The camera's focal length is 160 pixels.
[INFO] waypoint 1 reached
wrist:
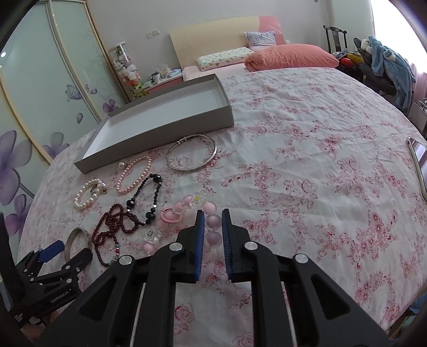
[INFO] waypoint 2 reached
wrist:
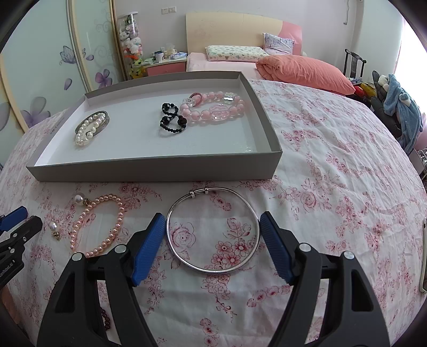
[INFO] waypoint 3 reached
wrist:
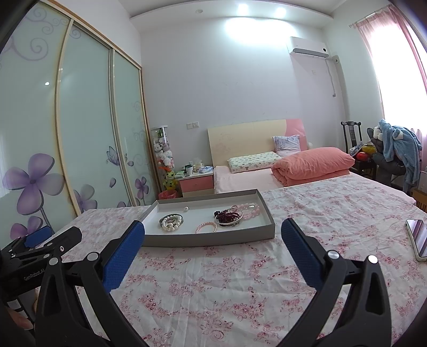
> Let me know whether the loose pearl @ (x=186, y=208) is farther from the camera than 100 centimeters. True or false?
False
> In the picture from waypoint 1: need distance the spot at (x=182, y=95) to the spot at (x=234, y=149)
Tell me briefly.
Looks like 25.5 centimeters.
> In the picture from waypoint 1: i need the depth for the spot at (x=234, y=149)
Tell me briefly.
Somewhere near 20.7 centimeters.
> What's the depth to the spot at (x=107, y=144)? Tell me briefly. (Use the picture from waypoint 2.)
Roughly 18.1 centimeters.
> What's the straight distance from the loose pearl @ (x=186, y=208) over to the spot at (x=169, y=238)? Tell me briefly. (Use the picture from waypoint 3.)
roughly 18.1 centimeters
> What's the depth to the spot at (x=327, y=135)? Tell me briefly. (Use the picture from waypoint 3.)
Close to 233.6 centimeters.
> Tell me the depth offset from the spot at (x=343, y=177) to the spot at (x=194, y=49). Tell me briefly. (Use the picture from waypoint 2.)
My estimate is 141.5 centimeters.
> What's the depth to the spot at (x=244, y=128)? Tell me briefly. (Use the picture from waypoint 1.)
Approximately 23.1 centimeters.
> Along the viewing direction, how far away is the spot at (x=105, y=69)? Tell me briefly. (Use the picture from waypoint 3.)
It's 123.3 centimeters away.
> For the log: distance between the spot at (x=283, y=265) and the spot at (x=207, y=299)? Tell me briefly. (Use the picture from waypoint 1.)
They're about 8.2 centimeters apart.
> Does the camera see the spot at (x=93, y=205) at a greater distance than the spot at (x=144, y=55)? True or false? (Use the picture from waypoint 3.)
False
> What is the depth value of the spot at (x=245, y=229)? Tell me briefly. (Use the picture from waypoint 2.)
It's 11.9 centimeters away.
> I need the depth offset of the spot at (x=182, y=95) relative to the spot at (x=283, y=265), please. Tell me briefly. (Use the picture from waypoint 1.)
About 31.1 centimeters further away.
